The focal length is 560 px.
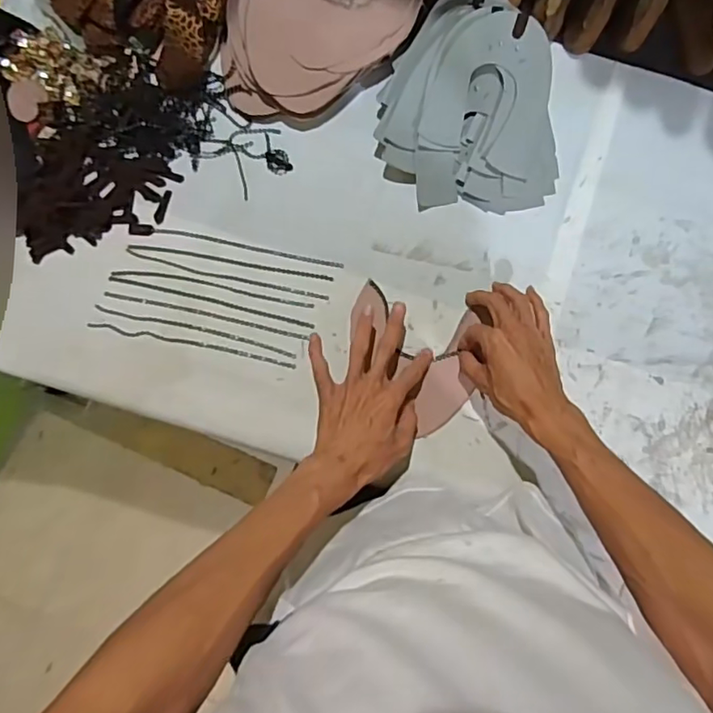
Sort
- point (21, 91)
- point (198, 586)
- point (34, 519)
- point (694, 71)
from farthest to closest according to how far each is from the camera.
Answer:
point (34, 519) > point (21, 91) > point (694, 71) > point (198, 586)

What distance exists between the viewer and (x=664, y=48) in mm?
613

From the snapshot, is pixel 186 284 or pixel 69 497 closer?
pixel 186 284

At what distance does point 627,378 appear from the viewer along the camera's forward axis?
2.050 ft

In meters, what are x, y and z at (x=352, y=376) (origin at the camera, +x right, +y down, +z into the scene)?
(0.000, 0.015, 0.585)

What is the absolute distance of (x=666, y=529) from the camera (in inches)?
16.03

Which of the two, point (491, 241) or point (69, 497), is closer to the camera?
point (491, 241)

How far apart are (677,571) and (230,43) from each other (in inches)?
27.64

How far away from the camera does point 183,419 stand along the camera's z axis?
0.678 m

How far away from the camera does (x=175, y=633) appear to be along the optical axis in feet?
1.302

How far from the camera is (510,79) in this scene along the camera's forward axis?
0.564 meters

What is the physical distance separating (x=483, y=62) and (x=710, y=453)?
1.674 feet

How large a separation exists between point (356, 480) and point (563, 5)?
0.582m

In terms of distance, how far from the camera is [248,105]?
2.208ft

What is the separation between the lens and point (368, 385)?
0.579 meters

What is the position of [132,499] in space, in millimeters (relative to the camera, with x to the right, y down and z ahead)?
(-562, 347, 1625)

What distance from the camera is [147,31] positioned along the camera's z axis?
2.067 feet

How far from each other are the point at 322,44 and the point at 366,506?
524mm

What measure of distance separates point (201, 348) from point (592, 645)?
1.635 feet

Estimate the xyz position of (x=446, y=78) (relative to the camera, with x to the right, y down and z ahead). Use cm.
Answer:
(10.2, -31.6, 58.6)

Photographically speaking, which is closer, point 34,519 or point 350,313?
point 350,313

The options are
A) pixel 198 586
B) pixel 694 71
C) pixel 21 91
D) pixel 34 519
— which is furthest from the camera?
pixel 34 519

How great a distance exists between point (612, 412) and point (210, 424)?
45.5 cm
